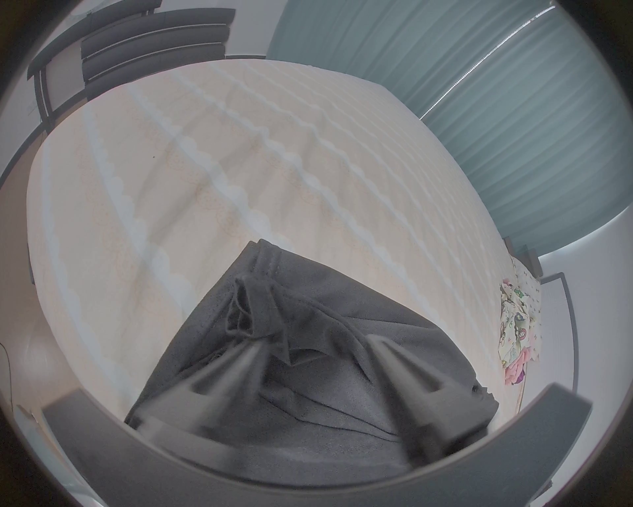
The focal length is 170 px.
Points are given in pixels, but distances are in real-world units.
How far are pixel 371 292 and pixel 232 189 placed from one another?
15.0 cm

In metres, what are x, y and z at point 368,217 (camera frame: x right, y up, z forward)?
(0.062, 0.042, 0.194)

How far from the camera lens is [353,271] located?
6.22 inches

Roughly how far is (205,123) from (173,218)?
0.126 metres

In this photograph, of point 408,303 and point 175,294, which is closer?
point 175,294

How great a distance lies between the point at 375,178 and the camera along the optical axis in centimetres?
23.1

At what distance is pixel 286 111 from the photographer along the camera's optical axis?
8.27 inches

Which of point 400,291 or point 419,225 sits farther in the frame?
point 419,225

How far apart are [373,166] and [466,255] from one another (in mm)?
303

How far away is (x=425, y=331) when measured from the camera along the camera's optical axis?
156 millimetres

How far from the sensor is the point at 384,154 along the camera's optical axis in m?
0.279

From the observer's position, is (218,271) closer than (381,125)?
Yes

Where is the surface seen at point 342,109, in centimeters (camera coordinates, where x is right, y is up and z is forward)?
(5.8, 30.6, 29.6)

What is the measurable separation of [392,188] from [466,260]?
256 mm

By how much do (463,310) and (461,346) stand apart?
2.56 inches

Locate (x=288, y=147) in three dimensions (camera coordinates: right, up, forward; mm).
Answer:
(-31, 121, 178)

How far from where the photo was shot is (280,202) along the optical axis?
14.9 centimetres

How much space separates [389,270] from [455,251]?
0.226 metres

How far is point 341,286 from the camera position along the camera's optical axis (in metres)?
0.135

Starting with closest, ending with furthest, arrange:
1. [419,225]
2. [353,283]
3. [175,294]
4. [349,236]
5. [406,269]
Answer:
[175,294] → [353,283] → [349,236] → [406,269] → [419,225]

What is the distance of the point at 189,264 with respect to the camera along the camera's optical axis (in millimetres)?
101

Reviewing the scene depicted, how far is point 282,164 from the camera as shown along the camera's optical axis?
0.165 metres

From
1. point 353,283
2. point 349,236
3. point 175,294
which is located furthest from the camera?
point 349,236
